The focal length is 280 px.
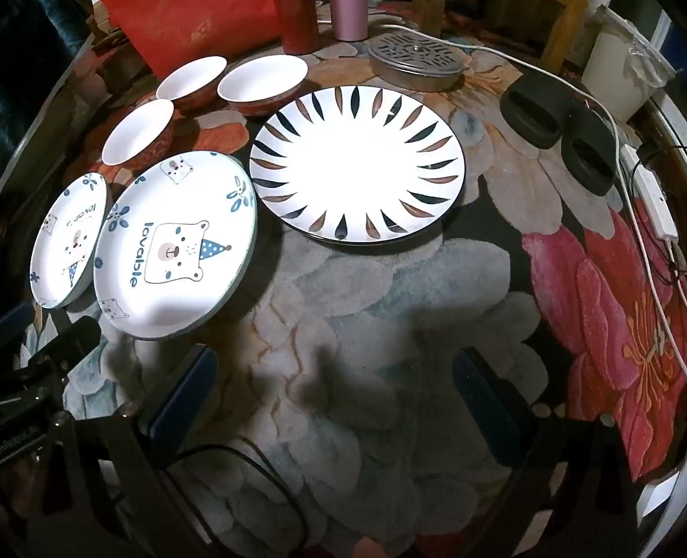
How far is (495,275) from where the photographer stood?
0.734ft

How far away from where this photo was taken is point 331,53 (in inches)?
13.42

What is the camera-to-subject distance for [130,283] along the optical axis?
0.721 feet

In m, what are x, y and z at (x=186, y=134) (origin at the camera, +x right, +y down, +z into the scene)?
(-0.202, -0.188, 0.291)

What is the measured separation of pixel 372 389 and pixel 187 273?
18.4cm

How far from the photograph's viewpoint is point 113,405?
19.0 cm

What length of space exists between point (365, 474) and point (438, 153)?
290 millimetres

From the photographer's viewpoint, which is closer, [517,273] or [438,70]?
[517,273]

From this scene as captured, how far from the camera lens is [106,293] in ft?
0.647

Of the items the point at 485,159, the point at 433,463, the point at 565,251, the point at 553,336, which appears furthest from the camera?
the point at 485,159

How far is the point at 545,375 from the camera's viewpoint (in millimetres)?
194

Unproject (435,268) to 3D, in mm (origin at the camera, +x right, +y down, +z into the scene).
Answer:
(77, -9, 227)

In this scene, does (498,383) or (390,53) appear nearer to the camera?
(498,383)

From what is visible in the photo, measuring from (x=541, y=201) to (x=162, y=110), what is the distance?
468 millimetres

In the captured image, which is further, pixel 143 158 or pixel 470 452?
pixel 143 158

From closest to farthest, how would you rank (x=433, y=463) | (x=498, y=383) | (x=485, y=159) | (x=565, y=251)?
(x=498, y=383) → (x=433, y=463) → (x=565, y=251) → (x=485, y=159)

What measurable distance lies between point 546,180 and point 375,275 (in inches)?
9.73

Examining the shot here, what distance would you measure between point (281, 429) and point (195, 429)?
0.077m

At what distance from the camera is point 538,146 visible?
0.888 feet

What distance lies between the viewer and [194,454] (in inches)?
7.13

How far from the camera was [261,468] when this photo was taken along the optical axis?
180 millimetres

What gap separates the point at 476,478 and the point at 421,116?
345 millimetres

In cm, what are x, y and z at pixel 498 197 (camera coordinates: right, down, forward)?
(16.0, -8.1, 24.9)
